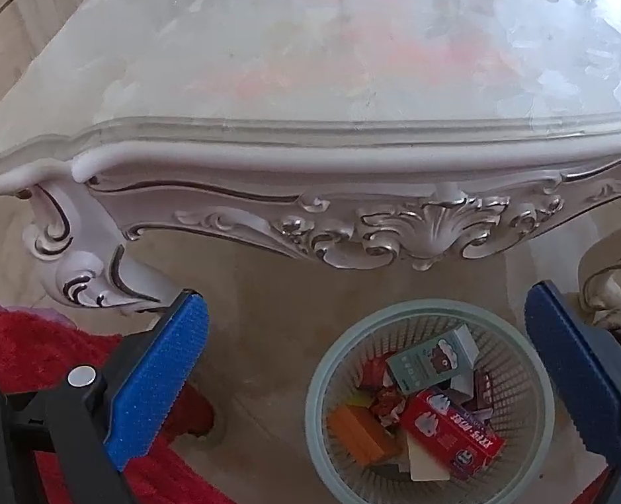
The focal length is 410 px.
Tell me the distance from the viewpoint to the surface at x=313, y=57. Measure in centimeters. Leave out the unit. 24.6
Work out how far the surface at x=153, y=423 is from the camera's viewpoint. Measure in centimeters. Leave out the unit. 8.5
Would you say the basket near x=430, y=416 or the surface at x=197, y=65 is farther from the camera? basket near x=430, y=416
The surface at x=412, y=347 is it farther from camera than the surface at x=207, y=28? Answer yes or no. Yes
what's the real distance the surface at x=554, y=37 to the basket near x=430, y=416
Measure in centimeters. Leave out the unit. 37.6
Is the surface at x=554, y=37 more than 40 centimetres from where the picture was taken? Answer yes or no. No
